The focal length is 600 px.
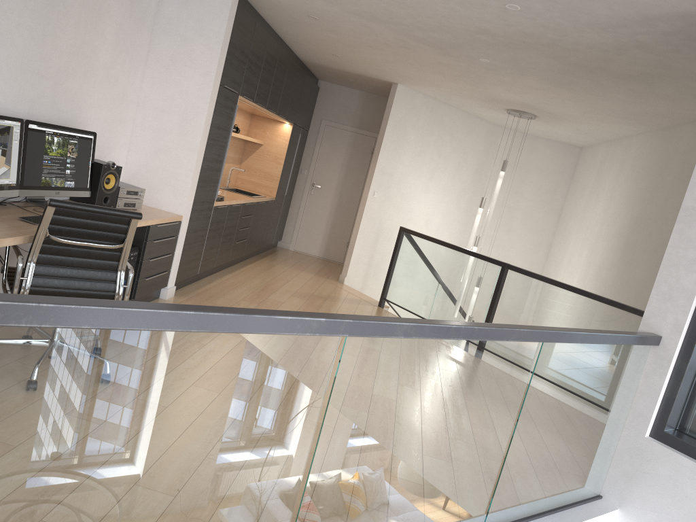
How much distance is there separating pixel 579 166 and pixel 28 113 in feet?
24.6

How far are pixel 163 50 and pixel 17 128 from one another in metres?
1.81

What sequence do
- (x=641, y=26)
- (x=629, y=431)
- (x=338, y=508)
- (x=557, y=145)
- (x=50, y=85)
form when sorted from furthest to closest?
(x=557, y=145)
(x=50, y=85)
(x=641, y=26)
(x=629, y=431)
(x=338, y=508)

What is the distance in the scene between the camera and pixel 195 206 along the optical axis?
5.36m

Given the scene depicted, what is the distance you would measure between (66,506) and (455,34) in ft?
14.1

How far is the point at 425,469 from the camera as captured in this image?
2105mm

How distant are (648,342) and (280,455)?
204 centimetres

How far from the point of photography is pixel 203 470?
1.52 metres

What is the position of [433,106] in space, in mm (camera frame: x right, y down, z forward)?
(1159, -2100, 8187)

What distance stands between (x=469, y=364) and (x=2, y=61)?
10.1 ft

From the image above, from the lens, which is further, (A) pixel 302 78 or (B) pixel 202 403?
(A) pixel 302 78

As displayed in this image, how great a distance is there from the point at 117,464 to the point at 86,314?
0.39m

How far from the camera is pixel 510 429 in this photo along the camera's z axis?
2377mm

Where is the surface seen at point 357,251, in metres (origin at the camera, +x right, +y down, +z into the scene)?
(0.12, -0.12, 8.08)

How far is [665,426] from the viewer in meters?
2.96

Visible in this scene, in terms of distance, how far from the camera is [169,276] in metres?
5.22

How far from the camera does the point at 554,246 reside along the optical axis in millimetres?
9049

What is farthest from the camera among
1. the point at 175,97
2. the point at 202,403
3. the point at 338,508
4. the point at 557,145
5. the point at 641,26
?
the point at 557,145

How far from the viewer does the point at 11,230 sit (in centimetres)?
310

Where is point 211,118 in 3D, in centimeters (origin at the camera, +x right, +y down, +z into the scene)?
(-117, -122, 516)

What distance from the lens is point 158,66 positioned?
5.01 m

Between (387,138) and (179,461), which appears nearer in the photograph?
(179,461)

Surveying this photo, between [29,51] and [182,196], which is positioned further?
[182,196]
